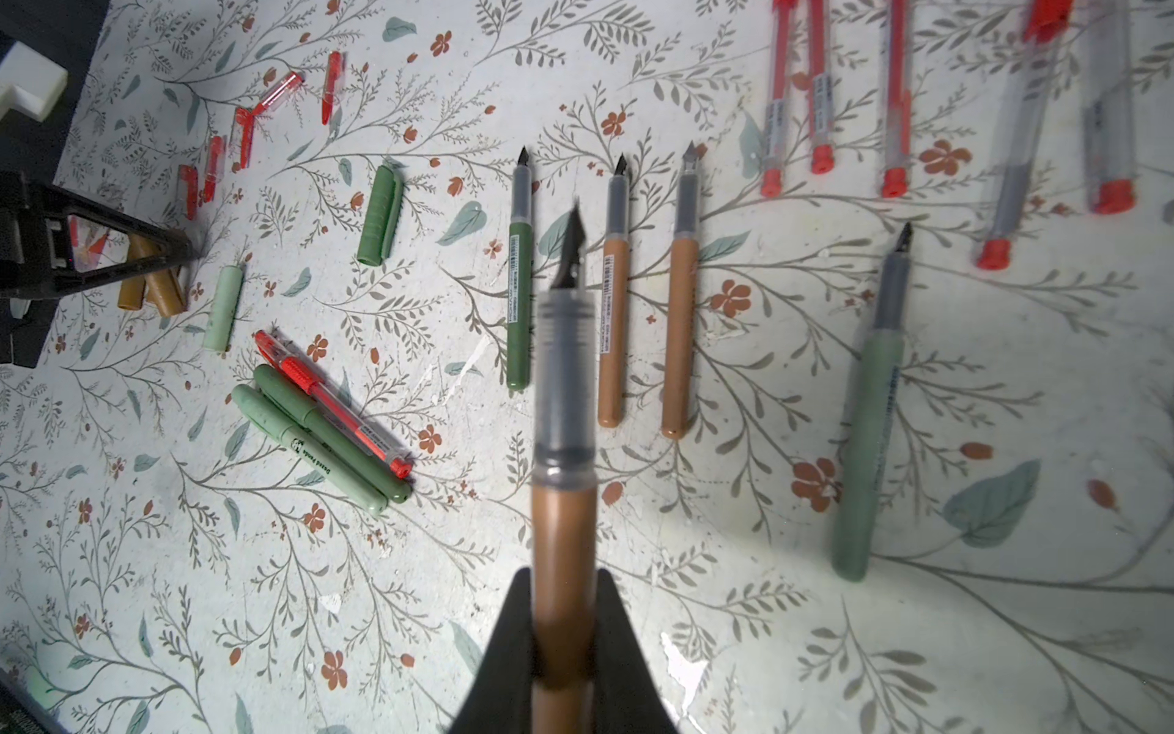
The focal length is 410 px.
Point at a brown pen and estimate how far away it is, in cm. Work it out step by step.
Pixel: (613, 312)
Endpoints: (610, 427), (618, 162)
Apparent size = √((618 − 610)² + (427 − 162)²) = 265 px
True size ≈ 11.8 cm
Distance = focal length × true size ÷ apparent size = 410 × 11.8 ÷ 265 = 18.3 cm
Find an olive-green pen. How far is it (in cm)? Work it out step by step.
Pixel: (520, 218)
Endpoints: (517, 390), (522, 149)
Apparent size = √((522 − 517)² + (390 − 149)²) = 241 px
True size ≈ 12.1 cm
Distance = focal length × true size ÷ apparent size = 410 × 12.1 ÷ 241 = 20.6 cm
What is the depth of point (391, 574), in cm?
21.5
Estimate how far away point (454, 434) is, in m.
0.215
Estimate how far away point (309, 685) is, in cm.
22.1
